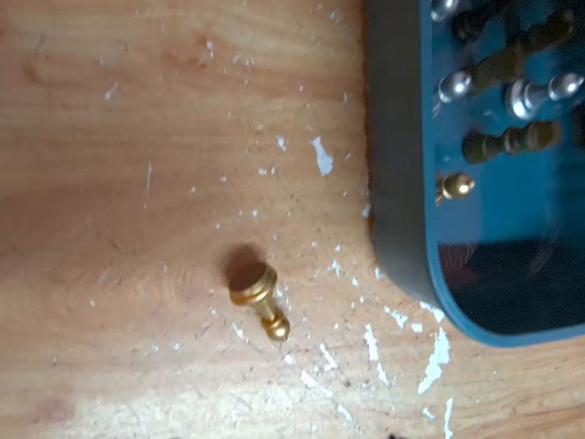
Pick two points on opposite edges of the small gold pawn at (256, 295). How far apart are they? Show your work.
Real size ~ 3.5 cm
Edge pixels: (248, 265), (266, 332)
Size in pixels = sqrt((266 - 248)**2 + (332 - 265)**2) = 69 px
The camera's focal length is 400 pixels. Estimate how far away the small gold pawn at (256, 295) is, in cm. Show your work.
Depth = focal length * real size / size in pixels = 400 * 3.5 / 69 = 20.3 cm
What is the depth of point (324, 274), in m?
0.223
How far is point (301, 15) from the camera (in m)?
0.215
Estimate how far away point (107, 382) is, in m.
0.189
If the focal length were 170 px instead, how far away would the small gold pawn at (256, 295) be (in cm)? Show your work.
Depth = focal length * real size / size in pixels = 170 * 3.5 / 69 = 8.6 cm
